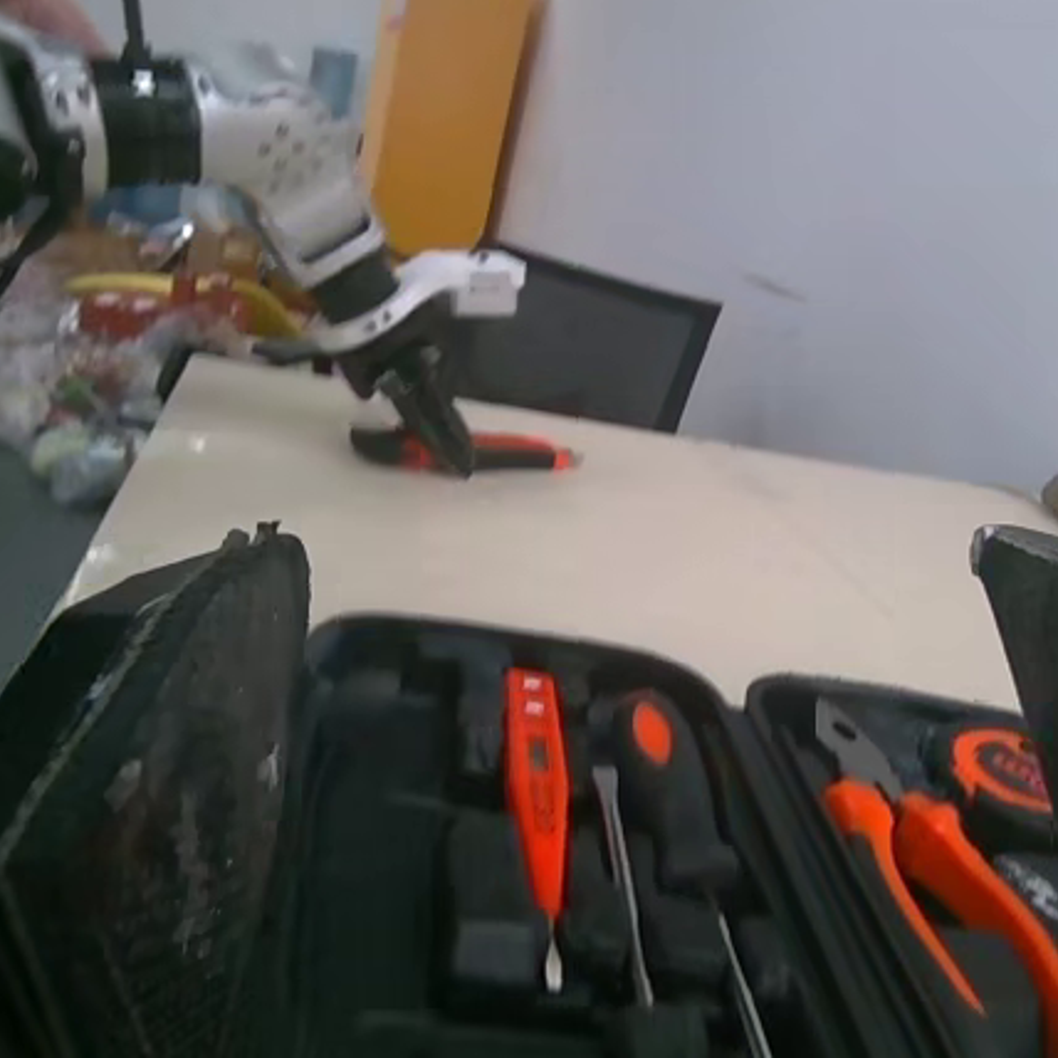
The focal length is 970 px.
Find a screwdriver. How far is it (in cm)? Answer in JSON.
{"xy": [668, 799], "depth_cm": 27.9}
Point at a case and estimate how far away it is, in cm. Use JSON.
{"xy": [218, 834], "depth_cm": 7.2}
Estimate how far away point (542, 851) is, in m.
0.250
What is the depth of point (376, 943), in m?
0.224
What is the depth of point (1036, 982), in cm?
24.0
